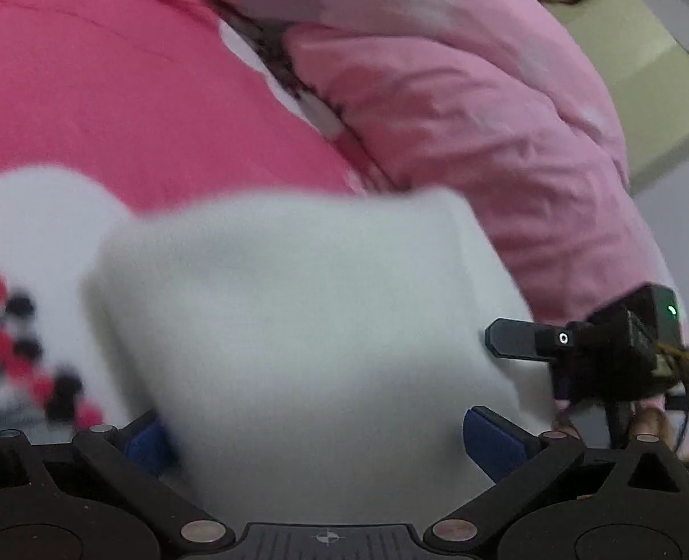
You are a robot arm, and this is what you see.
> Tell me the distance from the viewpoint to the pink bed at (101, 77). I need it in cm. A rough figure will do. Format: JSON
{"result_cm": 17}
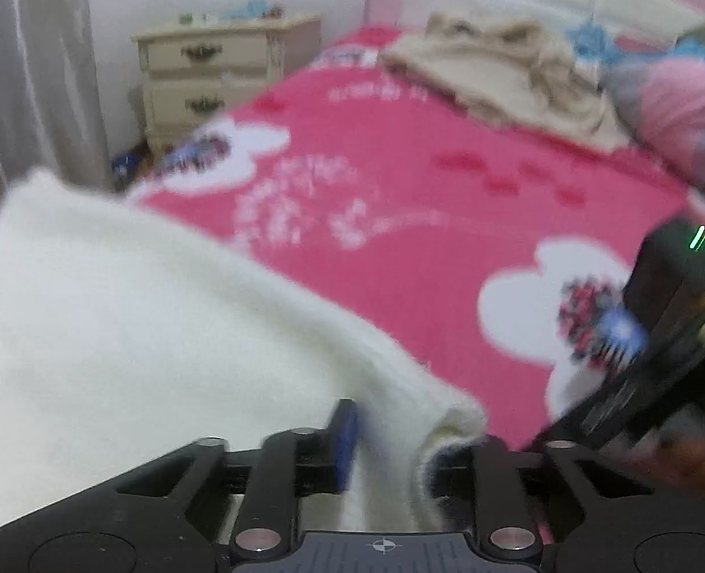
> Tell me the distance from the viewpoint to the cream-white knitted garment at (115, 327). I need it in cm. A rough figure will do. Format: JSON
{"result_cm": 14}
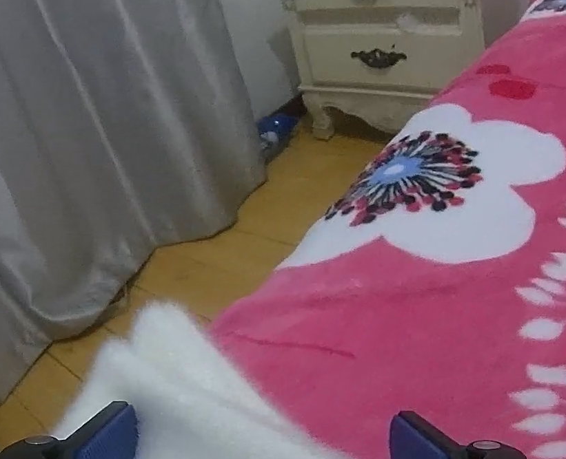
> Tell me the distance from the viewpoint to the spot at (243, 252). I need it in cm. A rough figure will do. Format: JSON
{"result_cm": 114}
